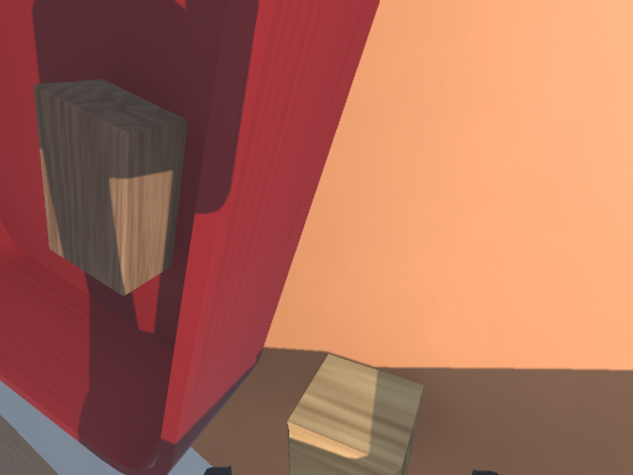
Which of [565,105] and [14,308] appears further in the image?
[14,308]

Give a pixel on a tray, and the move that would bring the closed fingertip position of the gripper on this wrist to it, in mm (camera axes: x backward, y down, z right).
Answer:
[240, 215], offset (33, -68, -24)

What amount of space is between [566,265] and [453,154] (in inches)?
1.44

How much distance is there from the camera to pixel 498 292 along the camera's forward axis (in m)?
0.099

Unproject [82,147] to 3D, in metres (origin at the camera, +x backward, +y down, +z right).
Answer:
(-0.105, -0.024, -0.063)

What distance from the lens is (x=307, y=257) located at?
0.120 meters

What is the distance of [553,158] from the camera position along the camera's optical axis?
0.271ft

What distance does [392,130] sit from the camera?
9.4cm

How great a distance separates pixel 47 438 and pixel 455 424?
11.95 inches

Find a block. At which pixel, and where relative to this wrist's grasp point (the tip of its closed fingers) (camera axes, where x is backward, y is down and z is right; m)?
(110, 179), offset (0.001, -0.080, -0.065)

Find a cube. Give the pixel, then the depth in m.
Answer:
(354, 422), 0.107 m

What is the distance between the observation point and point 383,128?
95mm

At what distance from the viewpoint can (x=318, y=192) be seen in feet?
0.360

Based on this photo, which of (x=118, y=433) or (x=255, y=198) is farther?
(x=118, y=433)

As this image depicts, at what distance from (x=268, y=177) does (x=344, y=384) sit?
7.3 centimetres

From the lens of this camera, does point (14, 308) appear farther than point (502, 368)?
Yes

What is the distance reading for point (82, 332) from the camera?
0.161 meters

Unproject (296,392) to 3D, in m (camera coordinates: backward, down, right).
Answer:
(-0.148, 0.059, -0.008)

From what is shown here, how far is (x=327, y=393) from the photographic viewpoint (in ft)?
0.380

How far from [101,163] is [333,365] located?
0.295ft
